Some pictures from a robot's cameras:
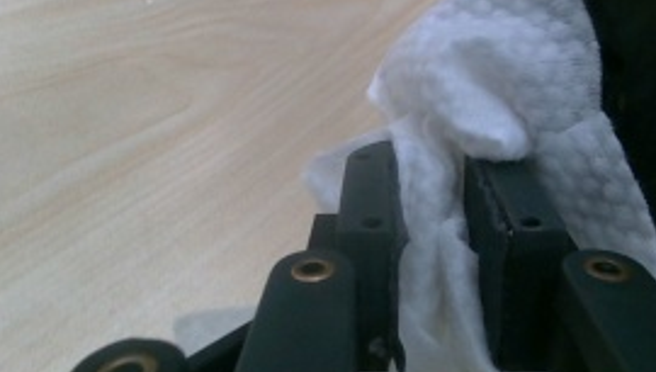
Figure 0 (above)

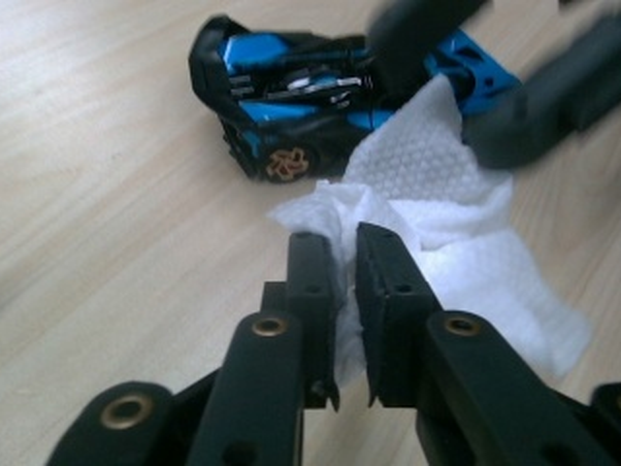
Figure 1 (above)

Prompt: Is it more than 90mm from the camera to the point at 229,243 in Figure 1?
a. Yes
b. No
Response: a

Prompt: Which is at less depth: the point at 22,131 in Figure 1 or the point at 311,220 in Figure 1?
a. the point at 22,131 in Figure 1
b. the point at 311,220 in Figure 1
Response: b

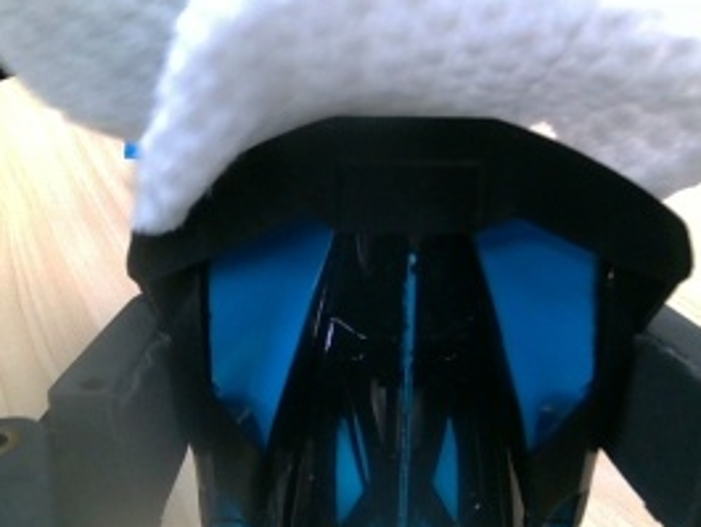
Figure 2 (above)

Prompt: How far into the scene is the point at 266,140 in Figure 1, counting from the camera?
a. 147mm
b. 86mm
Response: a

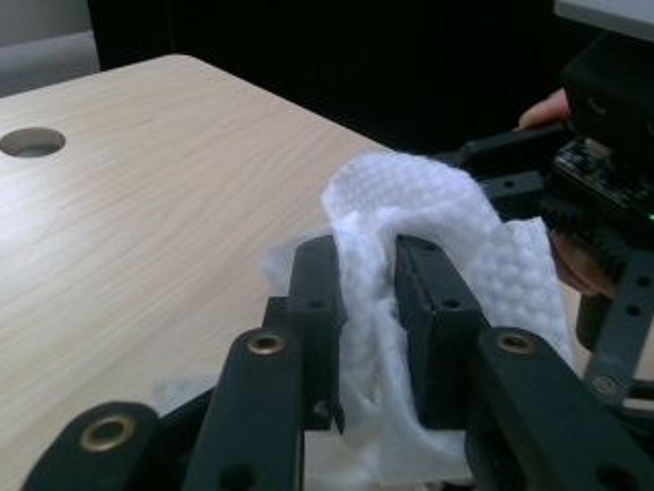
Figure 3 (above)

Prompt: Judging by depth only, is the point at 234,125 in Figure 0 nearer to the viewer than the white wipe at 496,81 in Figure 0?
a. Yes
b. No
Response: b

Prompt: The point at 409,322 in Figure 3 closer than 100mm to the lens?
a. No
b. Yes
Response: b

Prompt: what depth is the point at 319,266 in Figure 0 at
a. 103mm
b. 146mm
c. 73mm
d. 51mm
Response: c

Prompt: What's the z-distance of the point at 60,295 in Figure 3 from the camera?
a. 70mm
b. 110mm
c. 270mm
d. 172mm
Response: c

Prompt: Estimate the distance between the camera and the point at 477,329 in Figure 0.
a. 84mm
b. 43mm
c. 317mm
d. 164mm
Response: a

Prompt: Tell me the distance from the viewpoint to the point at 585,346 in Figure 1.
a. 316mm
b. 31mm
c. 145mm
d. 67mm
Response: c

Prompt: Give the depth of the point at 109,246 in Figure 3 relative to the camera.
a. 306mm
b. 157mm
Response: a

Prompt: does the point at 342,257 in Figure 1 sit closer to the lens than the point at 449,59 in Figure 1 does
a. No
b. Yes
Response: b

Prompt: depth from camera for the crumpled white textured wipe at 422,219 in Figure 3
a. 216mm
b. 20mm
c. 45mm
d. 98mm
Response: d

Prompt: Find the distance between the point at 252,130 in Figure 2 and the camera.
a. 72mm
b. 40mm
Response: a

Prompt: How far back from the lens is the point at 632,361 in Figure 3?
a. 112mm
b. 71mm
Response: a

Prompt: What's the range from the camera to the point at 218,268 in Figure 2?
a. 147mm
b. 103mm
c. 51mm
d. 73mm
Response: d

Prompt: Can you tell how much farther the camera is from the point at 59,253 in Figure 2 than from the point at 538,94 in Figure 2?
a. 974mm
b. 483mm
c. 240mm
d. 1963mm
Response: c

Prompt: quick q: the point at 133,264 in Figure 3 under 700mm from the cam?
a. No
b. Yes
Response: b

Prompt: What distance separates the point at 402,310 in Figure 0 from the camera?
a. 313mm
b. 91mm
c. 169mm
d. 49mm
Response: b

